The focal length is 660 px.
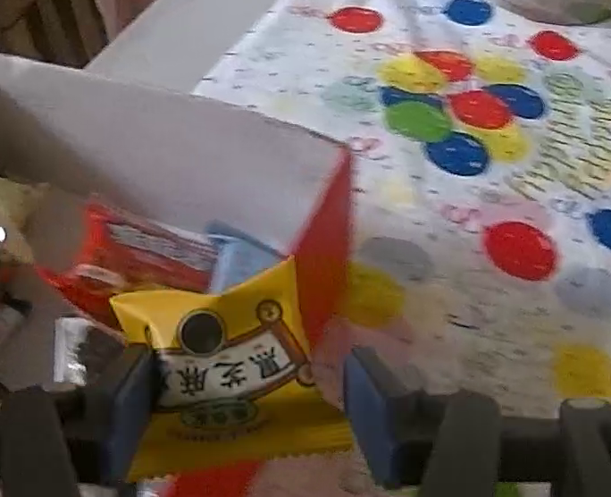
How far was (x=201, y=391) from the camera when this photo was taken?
137mm

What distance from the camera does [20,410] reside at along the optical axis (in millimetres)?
85

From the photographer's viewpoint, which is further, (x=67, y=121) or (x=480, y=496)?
(x=67, y=121)

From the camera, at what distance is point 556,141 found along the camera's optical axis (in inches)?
18.43

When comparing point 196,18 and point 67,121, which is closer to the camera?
point 67,121

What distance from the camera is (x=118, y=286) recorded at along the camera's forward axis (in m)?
0.31

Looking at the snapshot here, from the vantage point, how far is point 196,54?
539 millimetres

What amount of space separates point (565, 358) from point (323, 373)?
0.14 m

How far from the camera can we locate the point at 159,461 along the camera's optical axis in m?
0.13

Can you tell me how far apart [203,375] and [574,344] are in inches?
11.20

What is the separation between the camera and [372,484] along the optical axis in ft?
1.03

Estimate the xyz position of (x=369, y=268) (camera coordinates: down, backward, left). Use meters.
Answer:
(0.012, -0.396, -0.038)

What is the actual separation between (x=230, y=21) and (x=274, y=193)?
28.1 cm

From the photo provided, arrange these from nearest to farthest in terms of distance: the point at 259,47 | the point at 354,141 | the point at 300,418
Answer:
1. the point at 300,418
2. the point at 354,141
3. the point at 259,47

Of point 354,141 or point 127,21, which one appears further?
point 127,21

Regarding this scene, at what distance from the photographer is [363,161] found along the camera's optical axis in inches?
17.78

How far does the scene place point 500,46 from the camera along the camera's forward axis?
0.54 metres

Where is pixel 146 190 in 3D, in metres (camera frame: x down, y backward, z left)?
(-0.035, -0.400, 0.097)

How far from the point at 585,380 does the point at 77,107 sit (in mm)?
332

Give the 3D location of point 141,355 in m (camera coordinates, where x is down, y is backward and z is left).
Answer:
(0.022, -0.129, 0.032)

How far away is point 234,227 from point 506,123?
8.79 inches

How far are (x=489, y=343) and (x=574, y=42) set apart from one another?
326 mm

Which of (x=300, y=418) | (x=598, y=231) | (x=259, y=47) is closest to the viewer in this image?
(x=300, y=418)
